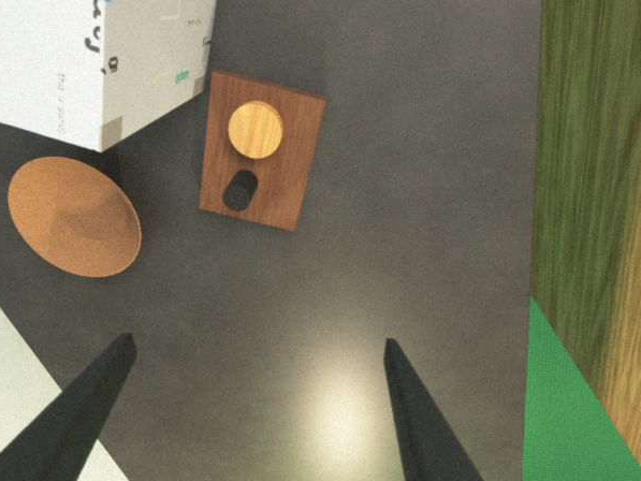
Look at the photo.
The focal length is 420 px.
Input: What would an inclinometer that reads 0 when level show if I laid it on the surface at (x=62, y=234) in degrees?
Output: 48 deg.
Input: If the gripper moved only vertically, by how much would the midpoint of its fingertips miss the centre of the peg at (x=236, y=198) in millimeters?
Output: 68mm.
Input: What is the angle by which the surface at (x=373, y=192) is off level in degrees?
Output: 0 deg.
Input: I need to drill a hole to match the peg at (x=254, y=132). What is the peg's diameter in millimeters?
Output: 41mm.
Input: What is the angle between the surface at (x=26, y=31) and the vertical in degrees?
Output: 90 deg.
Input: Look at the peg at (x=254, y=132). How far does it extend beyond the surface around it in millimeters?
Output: 12mm.
